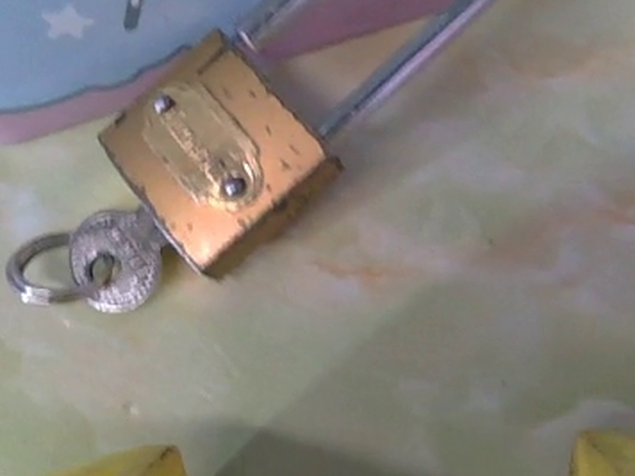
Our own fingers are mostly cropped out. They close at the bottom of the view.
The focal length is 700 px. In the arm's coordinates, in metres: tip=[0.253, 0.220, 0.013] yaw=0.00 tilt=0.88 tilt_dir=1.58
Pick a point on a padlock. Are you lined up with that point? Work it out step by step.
Padlock: pixel (222, 163)
Going straight down, the gripper lands at: (373, 473)
Gap right in the picture ≈ -0.021 m
Gap up in the picture ≈ 0.041 m
Picture right, in the arm's axes = (cos(yaw), sin(yaw)) = (cos(0.00), sin(0.00)) = (1.000, 0.000)
Picture up, in the arm's axes = (-sin(yaw), cos(yaw)) = (0.000, 1.000)
Move = gap right * picture right + gap up * picture up = -0.021 * (1.000, 0.000) + 0.041 * (0.000, 1.000) = (-0.021, 0.041) m
Goal = tip + move = (0.253, 0.220) + (-0.021, 0.041) = (0.232, 0.261) m
Distance to move = sqrt((-0.021)^2 + 0.041^2) = 0.046 m
Lined up (within 0.02 m)? 0.046 >= 0.02, so no
